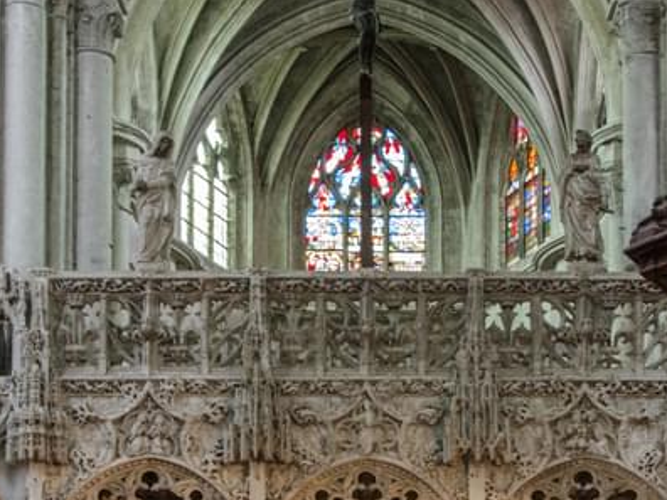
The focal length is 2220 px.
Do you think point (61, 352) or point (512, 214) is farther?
point (512, 214)

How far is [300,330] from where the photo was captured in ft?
71.0

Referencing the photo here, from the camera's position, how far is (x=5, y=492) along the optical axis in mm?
21266

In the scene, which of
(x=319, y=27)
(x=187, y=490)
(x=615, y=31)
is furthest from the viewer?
(x=319, y=27)

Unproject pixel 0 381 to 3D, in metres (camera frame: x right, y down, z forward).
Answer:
(-3.18, 1.26, 21.27)

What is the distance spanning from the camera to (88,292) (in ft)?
71.0

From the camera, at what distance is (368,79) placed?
2574 cm

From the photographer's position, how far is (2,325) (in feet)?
72.2

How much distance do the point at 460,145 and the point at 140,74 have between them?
40.1 ft

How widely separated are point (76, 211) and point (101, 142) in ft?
3.52

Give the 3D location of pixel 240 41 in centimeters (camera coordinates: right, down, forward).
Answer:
(-177, -395, 4211)

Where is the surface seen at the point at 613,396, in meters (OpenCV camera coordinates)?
(2.69, 1.41, 21.28)

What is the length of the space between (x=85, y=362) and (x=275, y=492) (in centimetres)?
228

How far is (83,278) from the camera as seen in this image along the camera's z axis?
21587 millimetres

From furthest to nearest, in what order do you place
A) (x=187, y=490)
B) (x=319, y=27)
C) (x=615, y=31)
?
(x=319, y=27) > (x=615, y=31) > (x=187, y=490)

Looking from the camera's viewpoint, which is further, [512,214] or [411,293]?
[512,214]

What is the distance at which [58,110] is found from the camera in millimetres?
25600

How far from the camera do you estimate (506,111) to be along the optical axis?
47.1 meters

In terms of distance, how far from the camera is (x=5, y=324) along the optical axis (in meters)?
22.0

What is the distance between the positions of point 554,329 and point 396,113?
27338 millimetres

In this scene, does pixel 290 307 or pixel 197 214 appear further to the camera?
pixel 197 214

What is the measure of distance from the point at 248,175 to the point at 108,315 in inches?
1017

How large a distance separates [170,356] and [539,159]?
933 inches
